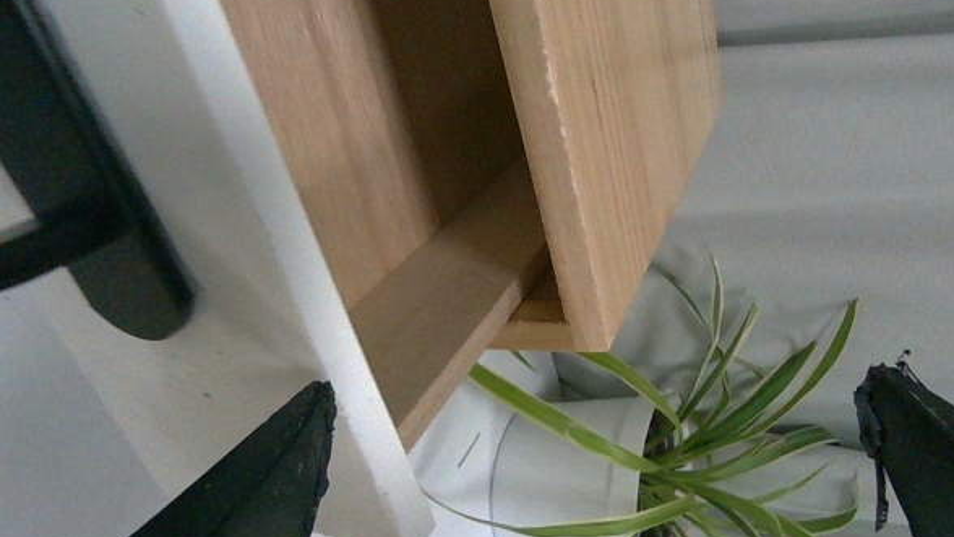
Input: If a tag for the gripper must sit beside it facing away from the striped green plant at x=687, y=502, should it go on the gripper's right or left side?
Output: Left
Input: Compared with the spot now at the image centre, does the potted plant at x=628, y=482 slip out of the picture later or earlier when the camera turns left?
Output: Earlier
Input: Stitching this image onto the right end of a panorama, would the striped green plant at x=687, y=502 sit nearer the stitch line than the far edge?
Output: No
